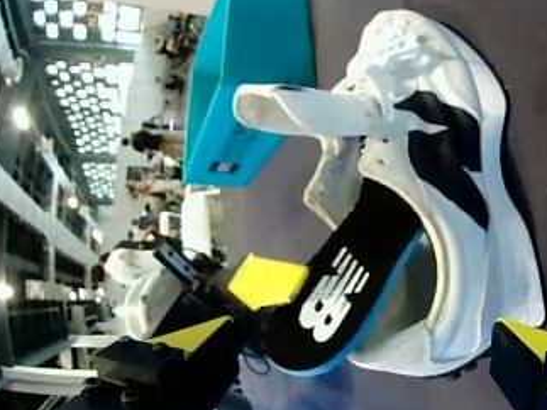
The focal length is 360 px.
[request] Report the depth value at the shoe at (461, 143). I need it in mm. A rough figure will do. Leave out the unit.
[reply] 194
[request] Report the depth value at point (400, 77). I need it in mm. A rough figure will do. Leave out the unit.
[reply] 219
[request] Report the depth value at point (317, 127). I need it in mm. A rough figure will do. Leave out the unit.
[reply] 179
